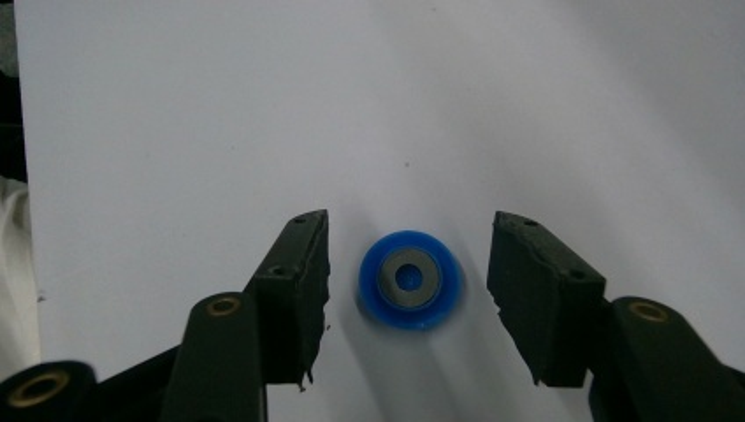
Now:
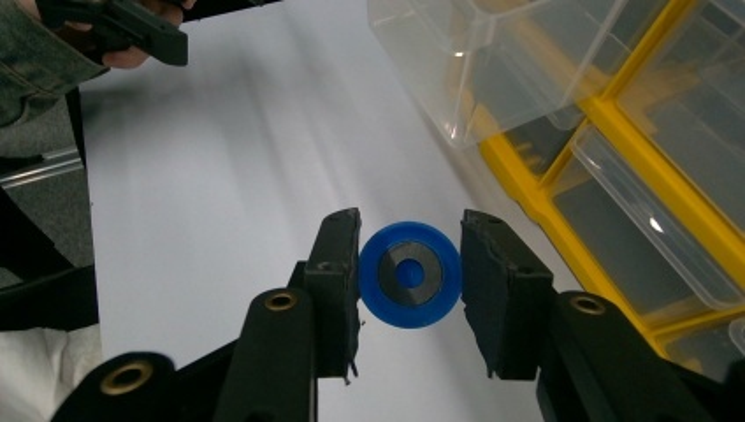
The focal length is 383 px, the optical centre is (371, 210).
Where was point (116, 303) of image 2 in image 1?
[50, 65]
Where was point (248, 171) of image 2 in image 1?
out of view
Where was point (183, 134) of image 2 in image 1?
out of view
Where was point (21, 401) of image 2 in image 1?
out of view
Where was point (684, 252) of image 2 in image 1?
out of view
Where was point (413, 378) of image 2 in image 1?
[591, 141]
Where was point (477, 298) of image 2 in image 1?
on the gripper
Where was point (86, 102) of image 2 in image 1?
out of view
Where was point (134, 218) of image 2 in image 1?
out of view
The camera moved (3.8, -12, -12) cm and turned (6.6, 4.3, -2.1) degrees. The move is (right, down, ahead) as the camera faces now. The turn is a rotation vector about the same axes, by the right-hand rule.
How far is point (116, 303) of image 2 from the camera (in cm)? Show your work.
Match in image 1: (50, 65)
Lens distortion: small
Corrected for the turn = (50, 65) rotated by (-6.6, -4.3, 2.1) degrees = (17, 93)
Shift in y = 93 - 303 = -210 px
Pixels from centre = 93 - 210 = -117 px
Depth = (focal length · move down - pixels from centre · move ahead) / shift = (383 · (-12) - (-117) · (-12)) / (-210) = (-4596 - 1404) / (-210) = -6000 / (-210) = 28.6 cm
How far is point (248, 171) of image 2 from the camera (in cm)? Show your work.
Match in image 1: out of view, so can't triangulate
Depth ≈ 33.9 cm
